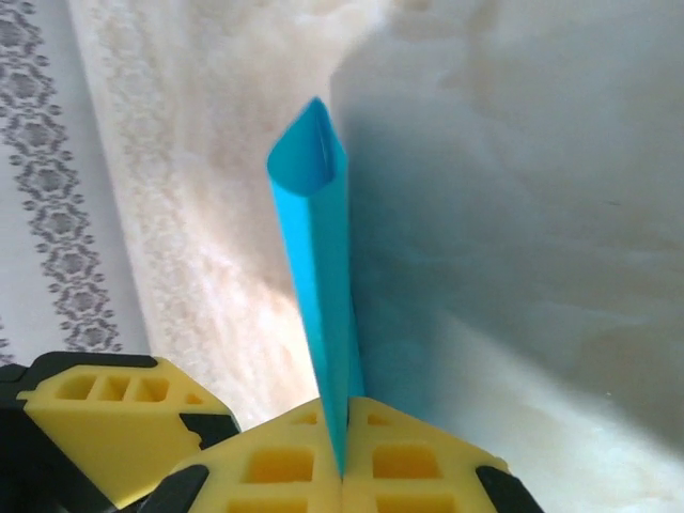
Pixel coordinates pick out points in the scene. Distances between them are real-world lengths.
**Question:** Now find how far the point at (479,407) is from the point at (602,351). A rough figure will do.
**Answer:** It's about 4 cm.

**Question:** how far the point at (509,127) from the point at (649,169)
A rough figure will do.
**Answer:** Approximately 3 cm.

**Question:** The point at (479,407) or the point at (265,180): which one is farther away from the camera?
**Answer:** That's the point at (265,180).

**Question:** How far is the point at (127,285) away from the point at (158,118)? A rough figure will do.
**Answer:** Roughly 42 cm in a straight line.

